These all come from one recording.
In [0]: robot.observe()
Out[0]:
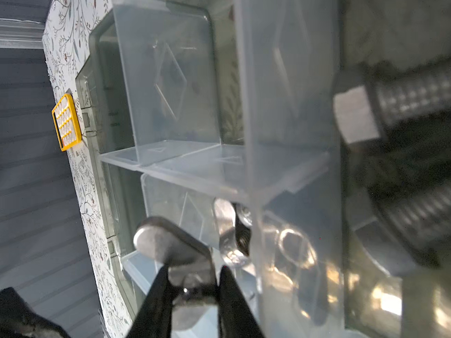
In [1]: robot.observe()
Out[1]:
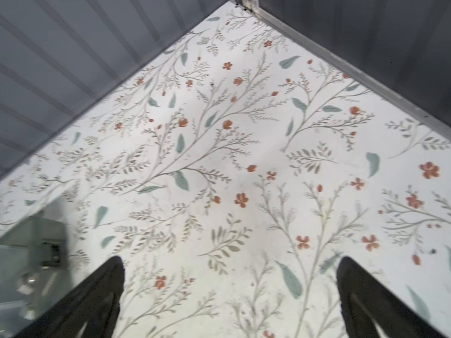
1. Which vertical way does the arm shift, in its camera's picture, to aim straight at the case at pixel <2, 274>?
That's a move down.
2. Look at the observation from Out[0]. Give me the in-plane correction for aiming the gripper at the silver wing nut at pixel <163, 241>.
0.011 m to the left and 0.017 m up in the gripper frame.
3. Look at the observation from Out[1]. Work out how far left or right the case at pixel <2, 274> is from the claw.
About 0.283 m to the left.
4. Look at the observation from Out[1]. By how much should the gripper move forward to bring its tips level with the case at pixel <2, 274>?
Approximately 0.112 m.
